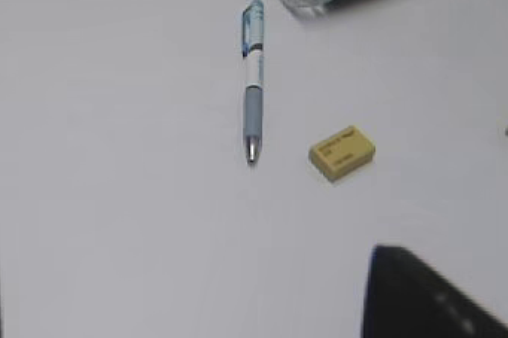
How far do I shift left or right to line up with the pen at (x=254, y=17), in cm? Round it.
6 cm right.
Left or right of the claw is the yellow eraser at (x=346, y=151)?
Right.
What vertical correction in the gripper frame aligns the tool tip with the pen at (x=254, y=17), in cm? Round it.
6 cm down.
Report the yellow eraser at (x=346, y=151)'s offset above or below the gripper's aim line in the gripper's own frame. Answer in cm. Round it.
11 cm down.
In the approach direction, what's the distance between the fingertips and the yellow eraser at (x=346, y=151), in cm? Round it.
Approximately 28 cm.
